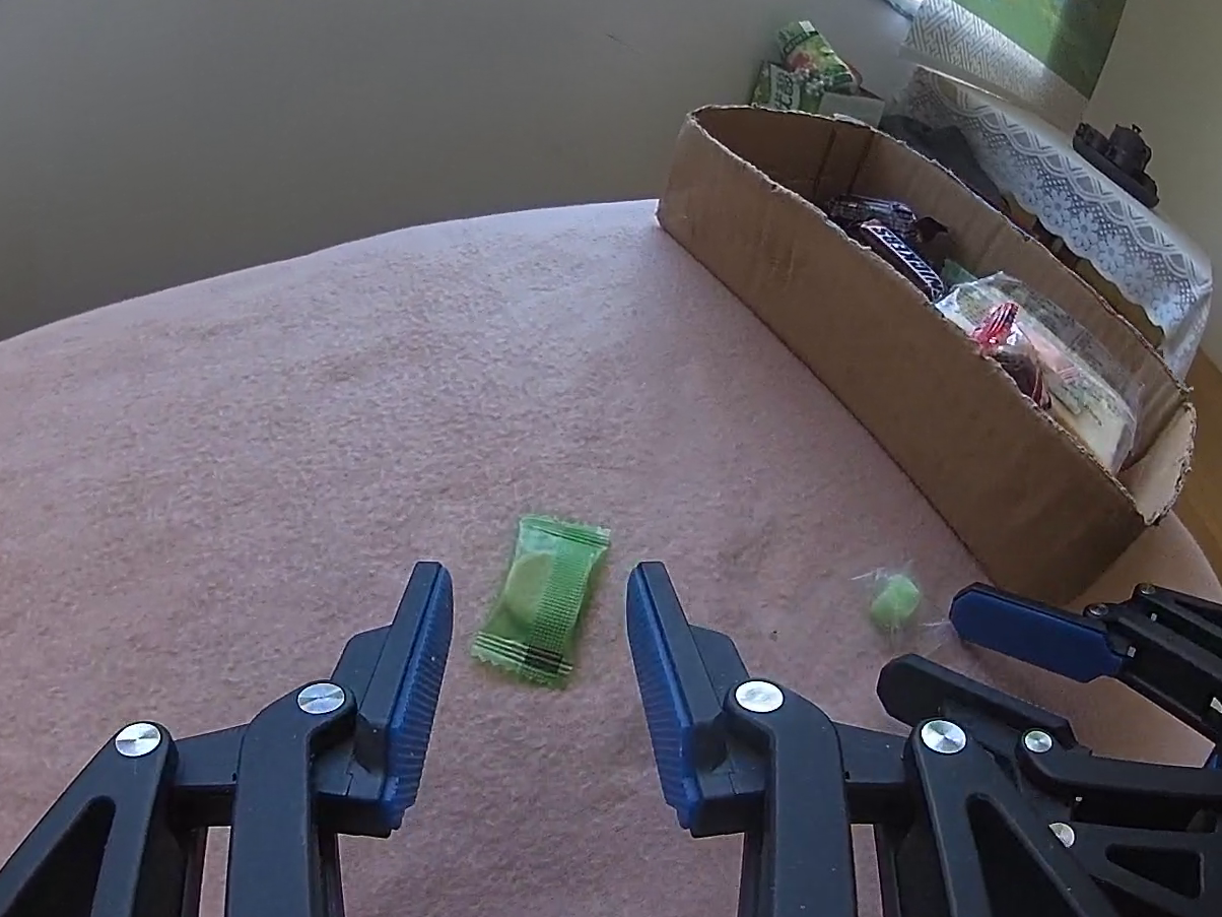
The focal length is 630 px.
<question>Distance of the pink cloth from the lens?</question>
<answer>16.7 cm</answer>
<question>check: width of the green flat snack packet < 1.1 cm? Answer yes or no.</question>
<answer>No</answer>
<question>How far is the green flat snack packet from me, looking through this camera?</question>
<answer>15.2 cm</answer>
